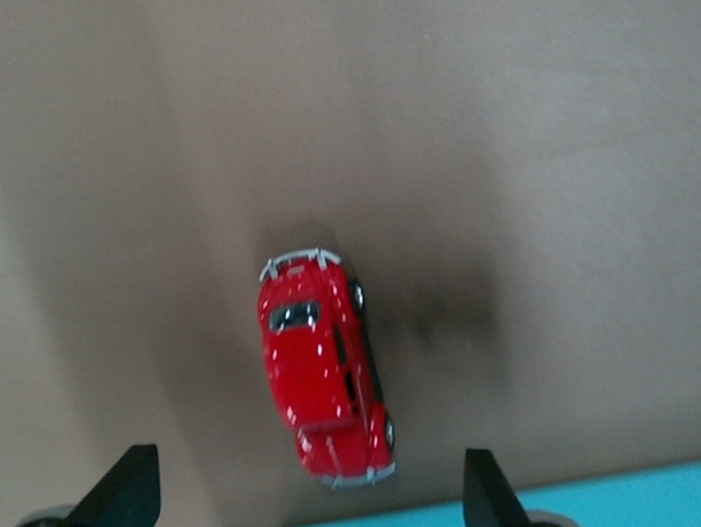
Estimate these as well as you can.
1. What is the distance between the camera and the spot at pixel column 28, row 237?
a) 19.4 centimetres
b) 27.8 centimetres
b
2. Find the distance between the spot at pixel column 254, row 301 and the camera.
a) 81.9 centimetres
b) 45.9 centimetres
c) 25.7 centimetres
c
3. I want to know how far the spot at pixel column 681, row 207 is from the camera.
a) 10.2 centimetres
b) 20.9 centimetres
b
